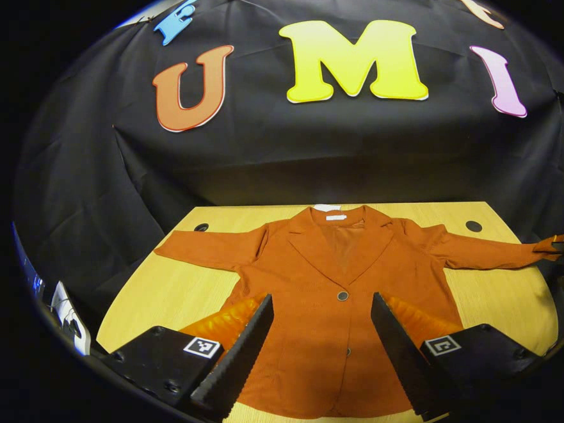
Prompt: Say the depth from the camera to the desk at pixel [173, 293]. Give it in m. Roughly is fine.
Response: I'd estimate 0.40 m.

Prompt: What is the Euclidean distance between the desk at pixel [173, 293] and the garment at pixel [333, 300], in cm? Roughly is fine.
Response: About 36 cm.

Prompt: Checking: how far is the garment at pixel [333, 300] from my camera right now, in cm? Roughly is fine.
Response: Roughly 31 cm from the viewpoint.

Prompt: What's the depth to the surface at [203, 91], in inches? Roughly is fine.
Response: Looks like 18 in.

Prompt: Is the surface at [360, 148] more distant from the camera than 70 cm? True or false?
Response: false

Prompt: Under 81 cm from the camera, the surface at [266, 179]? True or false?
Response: true

